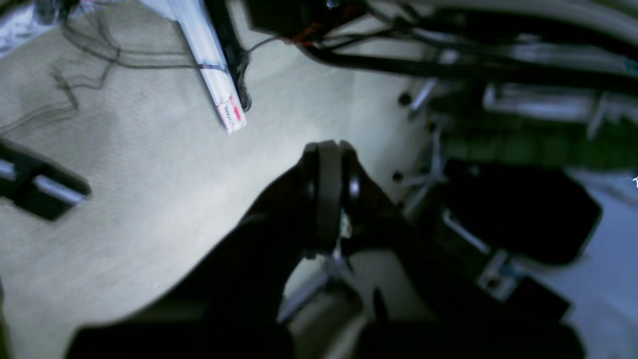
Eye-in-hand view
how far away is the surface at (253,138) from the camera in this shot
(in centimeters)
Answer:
I'd estimate 88.9 cm.
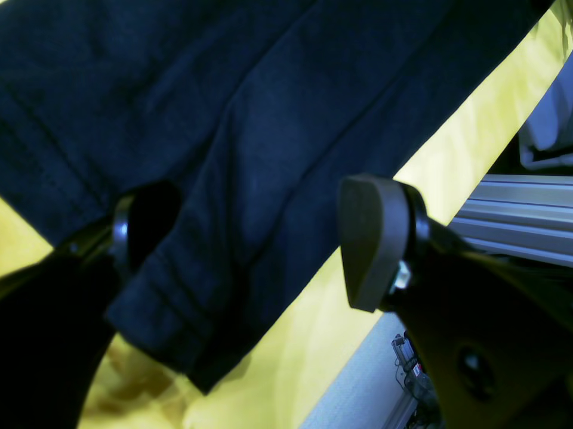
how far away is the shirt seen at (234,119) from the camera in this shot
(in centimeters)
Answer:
I'd estimate 12.7 cm.
